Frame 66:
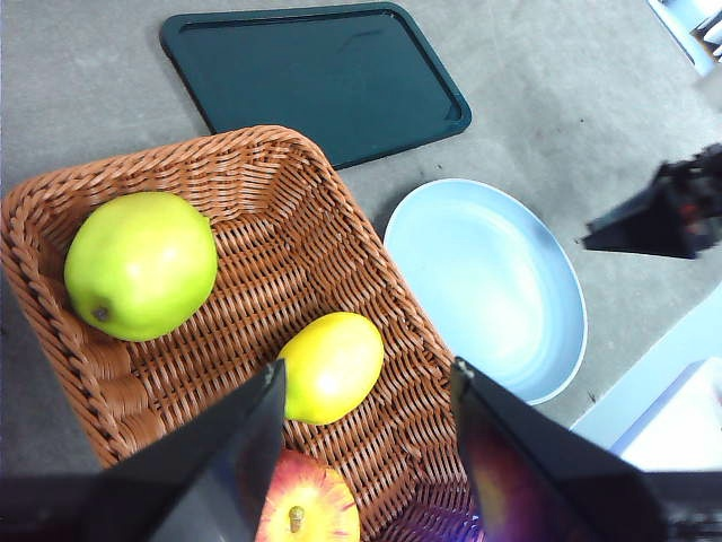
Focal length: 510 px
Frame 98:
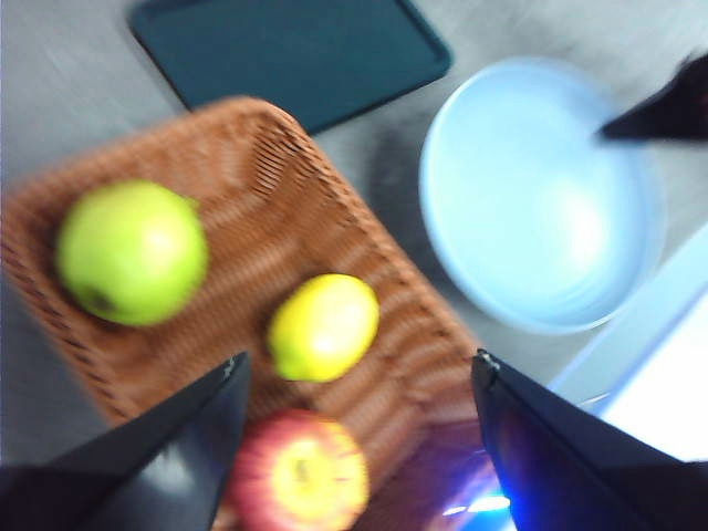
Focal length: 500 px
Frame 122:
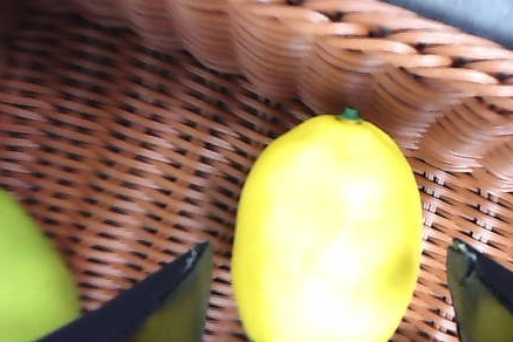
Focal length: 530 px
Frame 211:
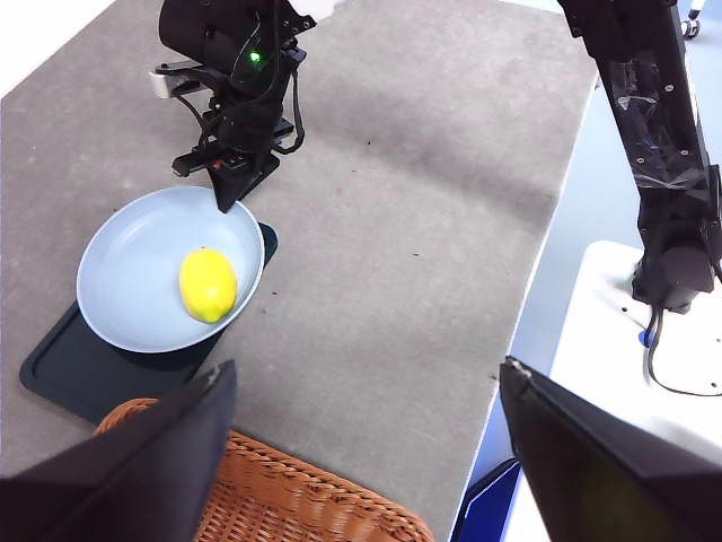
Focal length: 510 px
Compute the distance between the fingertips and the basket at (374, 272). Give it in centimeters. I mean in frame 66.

20.8 centimetres, roughly.

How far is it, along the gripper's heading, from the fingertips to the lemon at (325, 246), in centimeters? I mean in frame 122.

0.8 centimetres or so.

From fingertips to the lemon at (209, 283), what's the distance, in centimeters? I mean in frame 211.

roughly 40.8 centimetres

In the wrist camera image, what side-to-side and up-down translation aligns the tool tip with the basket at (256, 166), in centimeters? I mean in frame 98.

7.8 centimetres left and 1.1 centimetres up to line up with the basket at (256, 166).

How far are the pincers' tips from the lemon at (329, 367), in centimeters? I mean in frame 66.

Close to 15.5 centimetres.

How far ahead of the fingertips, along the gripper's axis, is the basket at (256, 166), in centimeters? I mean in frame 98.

Close to 25.6 centimetres.

